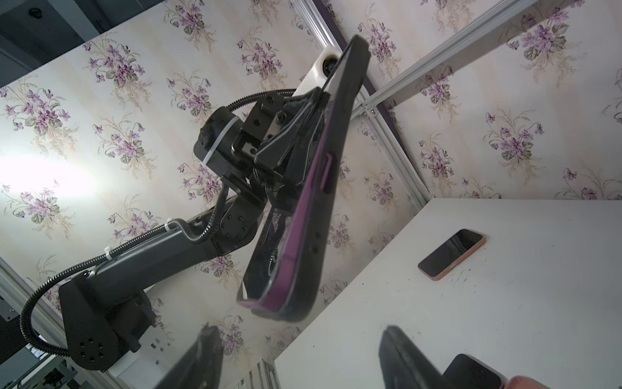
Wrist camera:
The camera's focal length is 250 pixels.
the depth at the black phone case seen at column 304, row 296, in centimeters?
9.0 centimetres.
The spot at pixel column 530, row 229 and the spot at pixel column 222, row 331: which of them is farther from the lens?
The spot at pixel column 222, row 331.
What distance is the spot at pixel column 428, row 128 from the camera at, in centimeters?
78.8 centimetres.
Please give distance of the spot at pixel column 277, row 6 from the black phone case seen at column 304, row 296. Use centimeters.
91.2 centimetres.
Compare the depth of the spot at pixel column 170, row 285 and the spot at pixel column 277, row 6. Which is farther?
The spot at pixel column 277, row 6.
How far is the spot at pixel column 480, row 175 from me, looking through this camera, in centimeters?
71.3 centimetres.
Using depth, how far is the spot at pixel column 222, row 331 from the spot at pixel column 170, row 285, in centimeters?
19.6 centimetres.
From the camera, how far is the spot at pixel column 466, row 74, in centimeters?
61.7 centimetres.
